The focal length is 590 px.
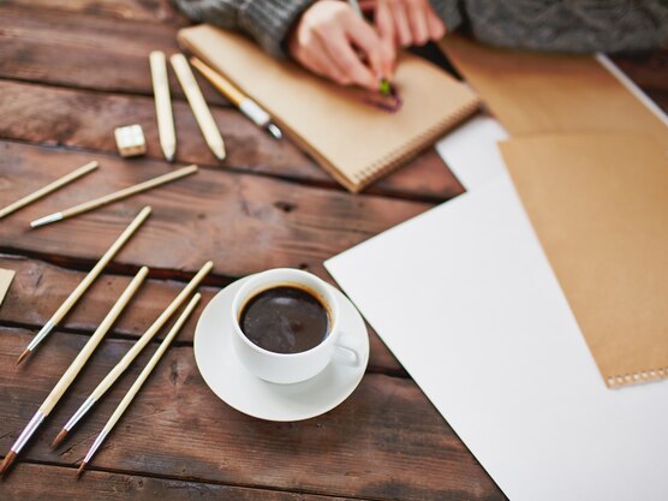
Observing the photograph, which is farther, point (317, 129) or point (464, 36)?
point (464, 36)

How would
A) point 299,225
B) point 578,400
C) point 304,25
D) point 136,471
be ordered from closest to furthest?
point 136,471, point 578,400, point 299,225, point 304,25

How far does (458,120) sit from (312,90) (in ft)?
0.75

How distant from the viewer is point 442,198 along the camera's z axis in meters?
0.83

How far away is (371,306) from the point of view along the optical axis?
2.24 feet

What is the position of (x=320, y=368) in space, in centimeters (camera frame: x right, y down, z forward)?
(-1, 12, 57)

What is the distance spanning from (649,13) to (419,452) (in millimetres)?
889

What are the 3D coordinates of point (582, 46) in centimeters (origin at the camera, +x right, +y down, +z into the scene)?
(43, -36, 104)

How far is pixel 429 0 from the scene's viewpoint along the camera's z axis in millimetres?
967

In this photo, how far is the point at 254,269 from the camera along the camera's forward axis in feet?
2.30

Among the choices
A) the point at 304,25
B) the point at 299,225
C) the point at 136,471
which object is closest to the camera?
the point at 136,471

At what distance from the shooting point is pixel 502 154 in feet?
2.85

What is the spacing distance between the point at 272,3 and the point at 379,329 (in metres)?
0.57

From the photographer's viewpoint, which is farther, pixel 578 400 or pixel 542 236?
pixel 542 236

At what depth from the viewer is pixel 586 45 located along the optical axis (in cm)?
104

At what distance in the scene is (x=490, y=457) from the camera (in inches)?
23.1

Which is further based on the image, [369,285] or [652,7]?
[652,7]

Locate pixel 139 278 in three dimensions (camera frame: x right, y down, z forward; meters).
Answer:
(-0.22, 0.03, 0.66)

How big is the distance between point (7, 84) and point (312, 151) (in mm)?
455

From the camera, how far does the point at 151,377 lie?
1.94 ft

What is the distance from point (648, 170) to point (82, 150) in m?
0.81

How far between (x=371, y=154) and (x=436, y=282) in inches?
8.7

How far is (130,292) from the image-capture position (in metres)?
0.64
